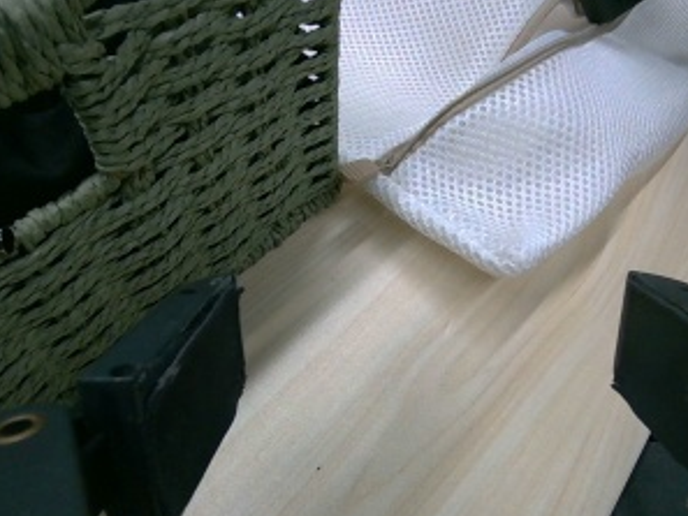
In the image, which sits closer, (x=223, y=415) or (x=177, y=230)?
(x=223, y=415)

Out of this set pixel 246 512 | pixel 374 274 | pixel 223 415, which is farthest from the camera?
pixel 374 274

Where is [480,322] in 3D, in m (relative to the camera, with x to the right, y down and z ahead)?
(0.055, 0.026, 0.196)

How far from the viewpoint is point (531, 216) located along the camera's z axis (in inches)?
7.85

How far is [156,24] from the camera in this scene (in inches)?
4.74

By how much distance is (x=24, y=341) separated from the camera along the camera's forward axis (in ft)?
0.46

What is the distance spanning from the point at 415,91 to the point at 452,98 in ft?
0.06

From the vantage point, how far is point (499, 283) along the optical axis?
0.21 m

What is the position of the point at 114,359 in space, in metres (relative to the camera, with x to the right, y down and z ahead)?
(-0.031, 0.014, 0.072)

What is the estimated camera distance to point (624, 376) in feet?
0.29

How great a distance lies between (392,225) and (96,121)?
0.13 metres

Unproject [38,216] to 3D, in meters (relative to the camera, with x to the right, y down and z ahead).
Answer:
(-0.072, -0.010, 0.126)

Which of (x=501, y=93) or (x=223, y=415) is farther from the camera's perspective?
(x=501, y=93)

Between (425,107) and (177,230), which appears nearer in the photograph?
(177,230)

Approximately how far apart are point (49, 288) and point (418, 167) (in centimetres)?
13.9

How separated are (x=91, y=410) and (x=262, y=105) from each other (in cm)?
11.7

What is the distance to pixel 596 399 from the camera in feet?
0.58

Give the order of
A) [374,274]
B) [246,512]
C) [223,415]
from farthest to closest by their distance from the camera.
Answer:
[374,274] > [246,512] > [223,415]

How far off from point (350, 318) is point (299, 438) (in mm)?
49

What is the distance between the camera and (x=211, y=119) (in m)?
0.15

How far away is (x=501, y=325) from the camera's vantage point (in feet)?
0.64

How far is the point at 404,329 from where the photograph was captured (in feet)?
0.63
